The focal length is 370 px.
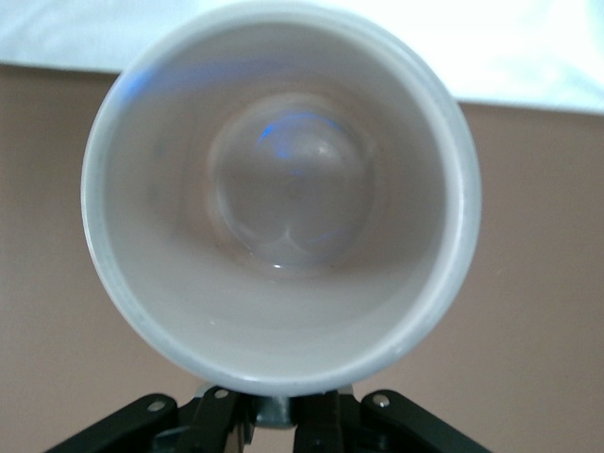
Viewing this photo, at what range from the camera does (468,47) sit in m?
0.22

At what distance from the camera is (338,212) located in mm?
172

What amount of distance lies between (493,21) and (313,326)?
0.731ft

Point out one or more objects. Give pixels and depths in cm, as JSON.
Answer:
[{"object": "mug", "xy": [283, 190], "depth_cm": 17.1}]

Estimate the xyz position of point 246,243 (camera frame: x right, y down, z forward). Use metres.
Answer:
(-0.027, 0.007, 0.174)

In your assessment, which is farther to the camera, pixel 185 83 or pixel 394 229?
pixel 394 229

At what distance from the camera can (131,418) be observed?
0.337 ft

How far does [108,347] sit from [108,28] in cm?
20.9

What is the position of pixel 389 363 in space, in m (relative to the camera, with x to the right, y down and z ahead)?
(0.023, 0.036, 0.098)

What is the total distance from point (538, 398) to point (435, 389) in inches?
2.62

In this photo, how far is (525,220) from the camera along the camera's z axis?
0.23 meters

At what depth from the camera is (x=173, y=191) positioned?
0.14 metres

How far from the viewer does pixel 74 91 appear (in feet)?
0.78

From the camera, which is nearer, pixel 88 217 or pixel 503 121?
pixel 88 217

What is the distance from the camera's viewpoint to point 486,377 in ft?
0.77

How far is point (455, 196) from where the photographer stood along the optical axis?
17.2 centimetres

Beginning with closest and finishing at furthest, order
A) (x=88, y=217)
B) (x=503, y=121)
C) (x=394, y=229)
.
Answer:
1. (x=88, y=217)
2. (x=394, y=229)
3. (x=503, y=121)

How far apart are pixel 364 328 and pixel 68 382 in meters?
0.24
